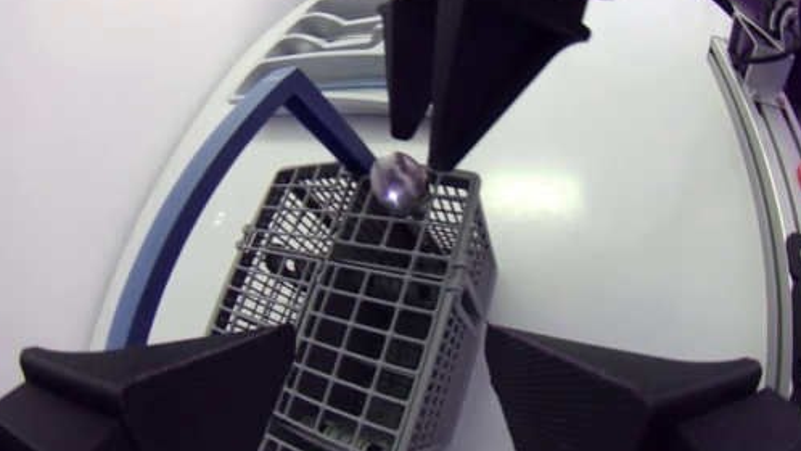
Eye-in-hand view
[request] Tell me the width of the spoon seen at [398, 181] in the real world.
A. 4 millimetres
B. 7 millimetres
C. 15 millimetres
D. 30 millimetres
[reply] D
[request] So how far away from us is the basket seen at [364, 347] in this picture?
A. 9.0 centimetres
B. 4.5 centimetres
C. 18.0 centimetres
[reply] C
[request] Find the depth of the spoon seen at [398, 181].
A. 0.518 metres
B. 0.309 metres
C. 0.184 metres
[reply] C
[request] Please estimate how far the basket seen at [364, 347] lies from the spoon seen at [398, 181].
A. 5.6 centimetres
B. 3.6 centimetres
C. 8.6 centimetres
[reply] C
